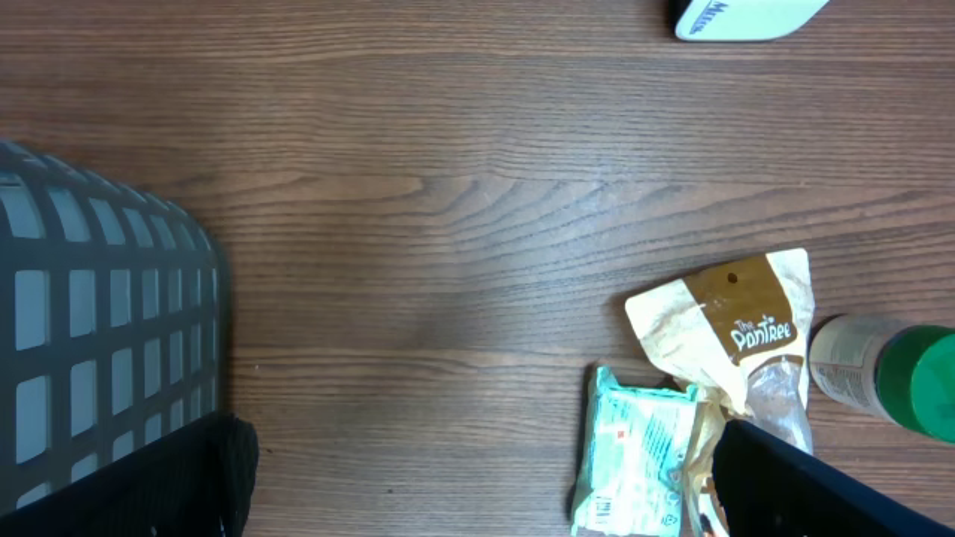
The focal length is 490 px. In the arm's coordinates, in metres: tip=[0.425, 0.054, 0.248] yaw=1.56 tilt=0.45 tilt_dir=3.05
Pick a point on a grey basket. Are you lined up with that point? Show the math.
Grey basket: pixel (114, 288)
Spot straight below the gripper: (463, 315)
Offset right in the picture ≈ -0.145 m
Offset up in the picture ≈ 0.023 m
Picture right, in the arm's axes = (cos(yaw), sin(yaw)) = (cos(1.56), sin(1.56)) = (0.011, 1.000)
Picture up, in the arm's axes = (-sin(yaw), cos(yaw)) = (-1.000, 0.011)
Move = offset right · picture right + offset up · picture up = -0.145 · (0.011, 1.000) + 0.023 · (-1.000, 0.011) = (-0.025, -0.145) m
Target = tip + move = (0.425, 0.054) + (-0.025, -0.145) = (0.400, -0.091) m
Distance to move = √((-0.025)² + (-0.145)²) = 0.147 m
Lined up (within 0.02 m)? 0.147 ≥ 0.02, so no
